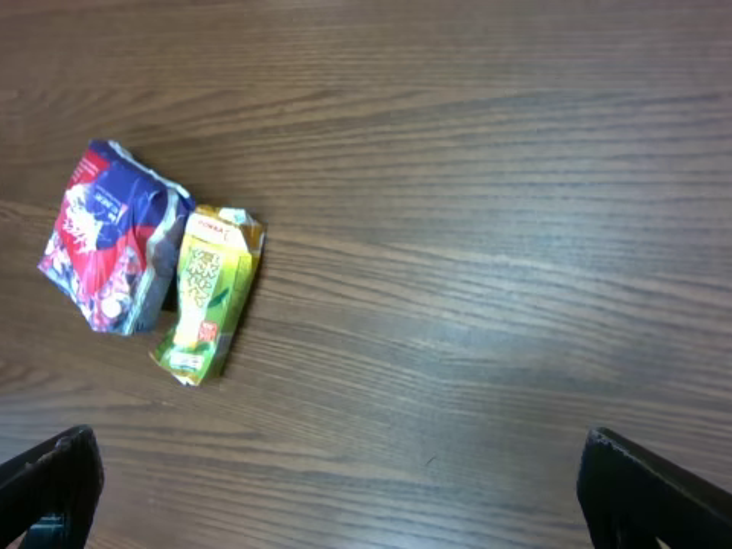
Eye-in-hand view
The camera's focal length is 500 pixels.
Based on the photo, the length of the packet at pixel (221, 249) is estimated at 139 millimeters.
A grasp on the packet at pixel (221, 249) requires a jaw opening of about 49 millimeters.
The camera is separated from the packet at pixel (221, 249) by 383 millimeters.
